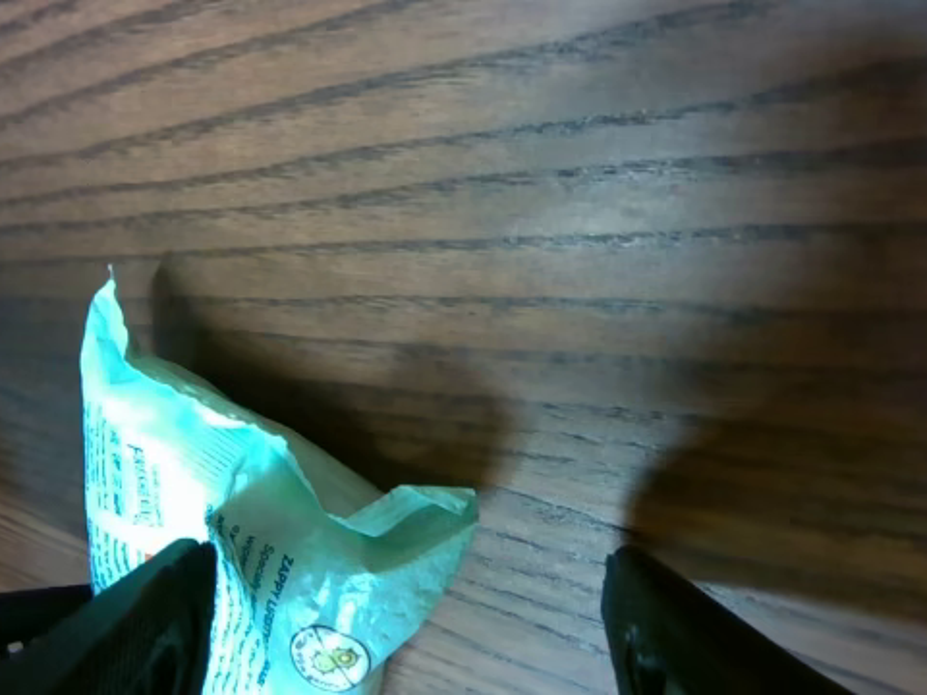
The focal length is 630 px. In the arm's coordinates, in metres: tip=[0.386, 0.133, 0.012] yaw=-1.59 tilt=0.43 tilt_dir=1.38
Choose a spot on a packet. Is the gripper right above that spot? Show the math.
Packet: pixel (338, 556)
Where the gripper would land: (412, 575)
Error right in the picture: about -0.008 m
Error up in the picture: about 0.006 m
Picture right, in the arm's axes = (cos(yaw), sin(yaw)) = (cos(-1.59), sin(-1.59)) = (-0.019, -1.000)
Picture up, in the arm's axes = (-sin(yaw), cos(yaw)) = (1.000, -0.019)
Move = error right * picture right + error up * picture up = -0.008 * (-0.019, -1.000) + 0.006 * (1.000, -0.019) = (0.006, 0.008) m
Target = tip + move = (0.386, 0.133) + (0.006, 0.008) = (0.392, 0.141) m
Length of the move = sqrt(0.006^2 + 0.008^2) = 0.010 m
Lined up (within 0.02 m)? 0.010 < 0.02, so yes
